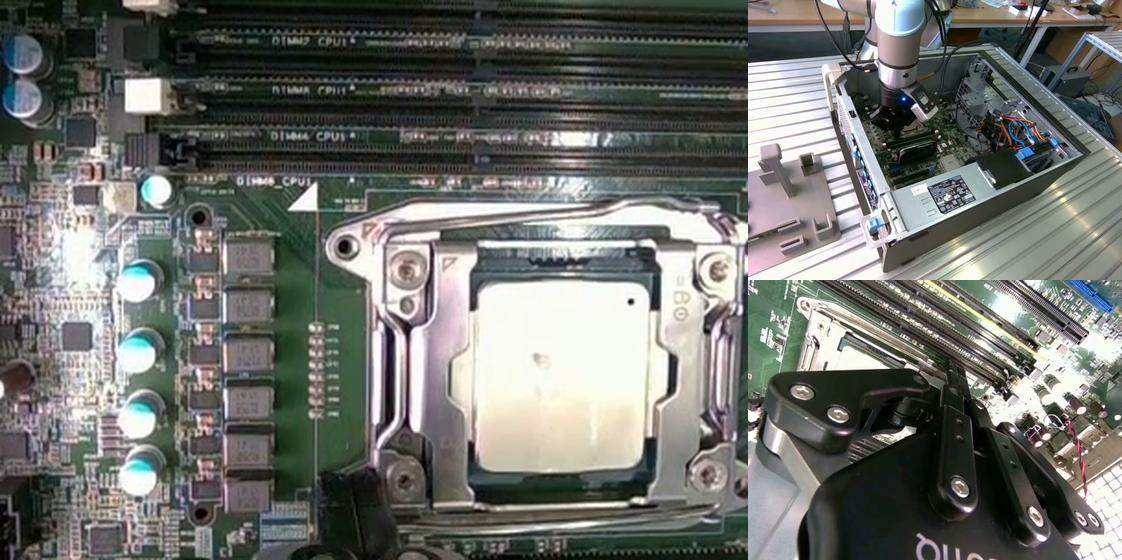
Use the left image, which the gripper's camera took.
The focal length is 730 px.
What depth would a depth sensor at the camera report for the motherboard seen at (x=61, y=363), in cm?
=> 15.7
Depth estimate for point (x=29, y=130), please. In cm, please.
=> 15.2
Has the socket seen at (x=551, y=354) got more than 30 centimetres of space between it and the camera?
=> no
